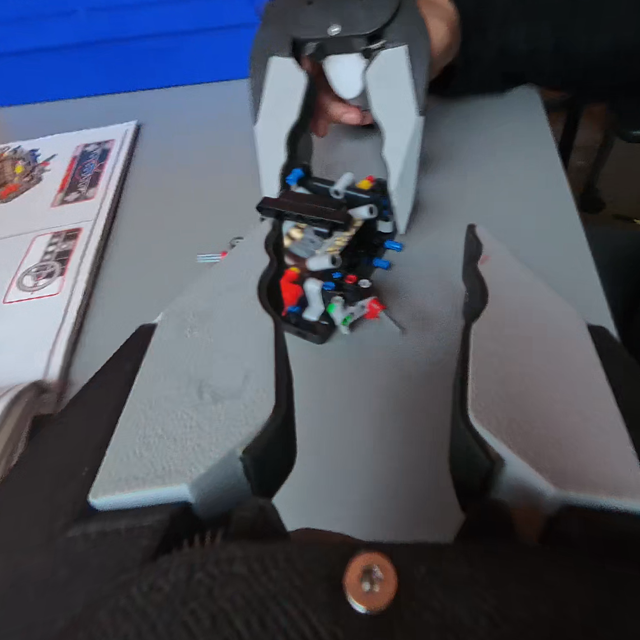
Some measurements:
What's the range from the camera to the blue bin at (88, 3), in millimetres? Maybe 371 mm.
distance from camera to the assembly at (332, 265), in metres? The depth is 0.218 m.
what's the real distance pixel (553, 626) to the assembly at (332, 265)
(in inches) My estimate is 7.1 in.
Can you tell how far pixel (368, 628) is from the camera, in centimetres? Estimated at 5.0 cm.
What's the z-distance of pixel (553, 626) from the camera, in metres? The camera is 0.048 m from pixel (553, 626).
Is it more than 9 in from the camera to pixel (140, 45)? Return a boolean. True
